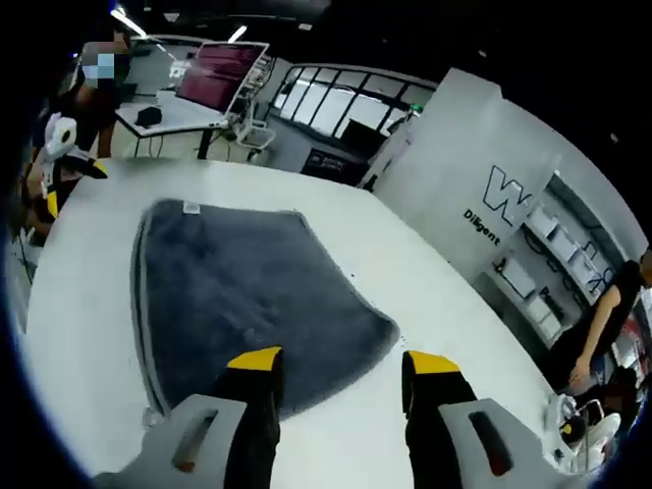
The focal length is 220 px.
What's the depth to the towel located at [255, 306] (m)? 0.252 m
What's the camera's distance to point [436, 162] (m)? 2.186 m
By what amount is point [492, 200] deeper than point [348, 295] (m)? 1.555 m
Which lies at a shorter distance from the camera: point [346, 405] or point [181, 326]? point [181, 326]
